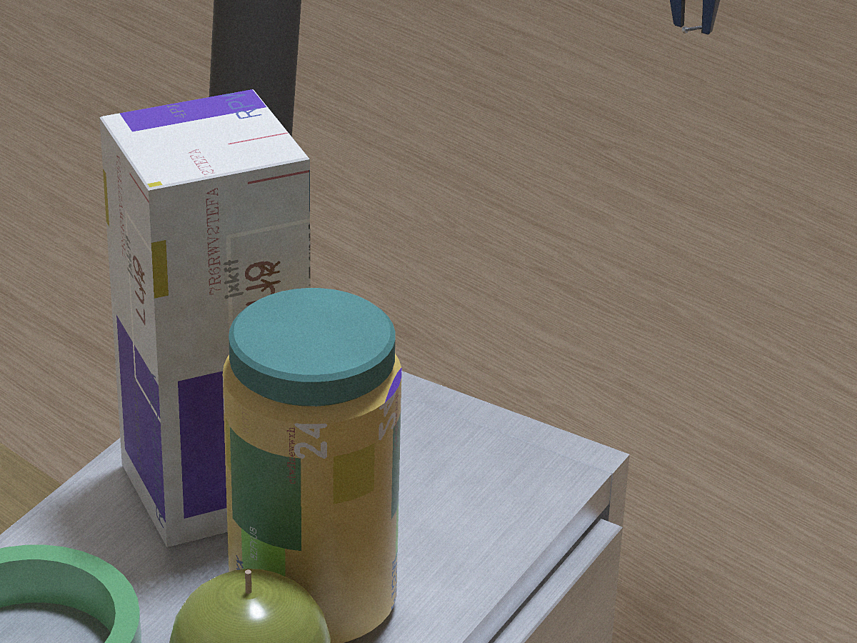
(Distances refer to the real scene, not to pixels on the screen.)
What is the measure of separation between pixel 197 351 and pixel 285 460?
0.09 meters

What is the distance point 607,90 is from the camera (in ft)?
14.84

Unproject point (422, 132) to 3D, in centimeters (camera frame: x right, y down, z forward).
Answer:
(-1.2, -37.6, 435.1)

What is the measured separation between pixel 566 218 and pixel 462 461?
10.079ft

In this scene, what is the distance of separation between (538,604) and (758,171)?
10.998ft

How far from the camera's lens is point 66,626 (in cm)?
93.0

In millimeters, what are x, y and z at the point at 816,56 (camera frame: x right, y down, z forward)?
(832, -567, 4679)

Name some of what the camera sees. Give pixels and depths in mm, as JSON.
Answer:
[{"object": "box", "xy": [188, 280], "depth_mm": 904}]

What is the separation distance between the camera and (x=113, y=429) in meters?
3.50

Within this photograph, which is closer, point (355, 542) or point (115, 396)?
point (355, 542)

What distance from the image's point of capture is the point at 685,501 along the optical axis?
338.0 cm

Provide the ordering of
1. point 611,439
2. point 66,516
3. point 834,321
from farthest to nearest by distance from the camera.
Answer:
point 834,321 → point 611,439 → point 66,516

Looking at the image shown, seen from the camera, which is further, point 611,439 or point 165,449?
point 611,439

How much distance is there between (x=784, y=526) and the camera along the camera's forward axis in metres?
3.33

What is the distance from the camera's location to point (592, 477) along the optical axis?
1.03 metres

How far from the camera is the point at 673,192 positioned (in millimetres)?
4177

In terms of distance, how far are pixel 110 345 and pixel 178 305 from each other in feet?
9.25

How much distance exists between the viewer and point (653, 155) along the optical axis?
14.099ft
